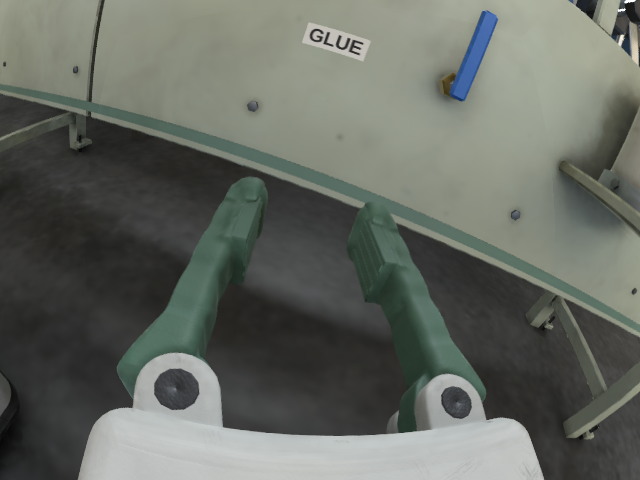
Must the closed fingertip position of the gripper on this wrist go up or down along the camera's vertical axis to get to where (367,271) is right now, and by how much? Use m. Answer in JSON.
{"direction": "down", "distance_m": 0.022}

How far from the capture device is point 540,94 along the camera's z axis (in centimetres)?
24.5

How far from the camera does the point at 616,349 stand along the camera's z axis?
3.747 feet

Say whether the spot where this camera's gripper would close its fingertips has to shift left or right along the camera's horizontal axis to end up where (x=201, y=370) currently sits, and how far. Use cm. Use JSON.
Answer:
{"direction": "left", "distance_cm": 2.0}

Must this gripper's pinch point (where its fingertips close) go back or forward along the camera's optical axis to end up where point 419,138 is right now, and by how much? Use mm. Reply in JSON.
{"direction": "forward", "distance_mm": 172}

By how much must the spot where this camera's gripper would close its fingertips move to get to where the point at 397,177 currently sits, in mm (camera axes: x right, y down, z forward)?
(95, -64, 201)

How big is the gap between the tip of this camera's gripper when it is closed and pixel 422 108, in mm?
234

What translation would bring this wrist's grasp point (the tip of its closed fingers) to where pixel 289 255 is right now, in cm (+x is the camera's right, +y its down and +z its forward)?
(-9.4, 6.0, 83.3)

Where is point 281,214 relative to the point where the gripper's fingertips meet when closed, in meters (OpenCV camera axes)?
(-0.145, -0.090, 1.020)

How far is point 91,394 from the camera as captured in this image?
16.18 inches

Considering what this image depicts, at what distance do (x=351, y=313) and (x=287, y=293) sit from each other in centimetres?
19.2

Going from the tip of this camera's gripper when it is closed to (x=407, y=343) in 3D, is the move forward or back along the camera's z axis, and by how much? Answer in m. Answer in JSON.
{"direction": "back", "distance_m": 0.047}

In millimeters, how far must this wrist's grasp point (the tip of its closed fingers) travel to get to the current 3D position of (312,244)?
924

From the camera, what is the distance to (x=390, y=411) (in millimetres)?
610

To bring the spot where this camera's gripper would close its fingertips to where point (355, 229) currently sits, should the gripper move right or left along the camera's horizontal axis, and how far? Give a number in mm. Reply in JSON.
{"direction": "right", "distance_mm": 21}

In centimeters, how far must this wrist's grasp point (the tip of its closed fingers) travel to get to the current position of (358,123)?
22.0

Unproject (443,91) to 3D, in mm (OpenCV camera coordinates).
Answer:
(123, -148, 256)

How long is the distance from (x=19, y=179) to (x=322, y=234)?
4.318ft

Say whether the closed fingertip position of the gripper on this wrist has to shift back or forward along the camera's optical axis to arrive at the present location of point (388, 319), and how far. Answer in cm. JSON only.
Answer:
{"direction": "back", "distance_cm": 3.0}

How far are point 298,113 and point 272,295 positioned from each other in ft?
1.90
